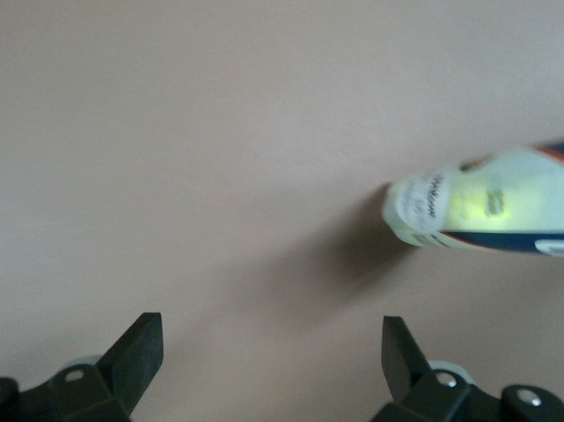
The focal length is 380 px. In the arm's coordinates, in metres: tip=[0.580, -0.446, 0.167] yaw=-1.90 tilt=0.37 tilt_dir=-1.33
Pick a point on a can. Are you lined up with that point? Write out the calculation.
Can: at (529, 199)
Spot straight below the gripper: (224, 288)
Offset right in the image ≈ 0.158 m
Offset up in the image ≈ 0.061 m
Image right, in the arm's axes = (cos(yaw), sin(yaw)) = (cos(-1.90), sin(-1.90)) = (-0.323, -0.946)
Image up, in the arm's axes = (-sin(yaw), cos(yaw)) = (0.946, -0.323)
Move = offset right * image right + offset up * image up = 0.158 * (-0.323, -0.946) + 0.061 * (0.946, -0.323) = (0.007, -0.169) m
Goal = tip + move = (0.580, -0.446) + (0.007, -0.169) = (0.587, -0.615) m
Length of the move = sqrt(0.007^2 + (-0.169)^2) = 0.169 m
Lined up (within 0.02 m)? 0.169 >= 0.02, so no
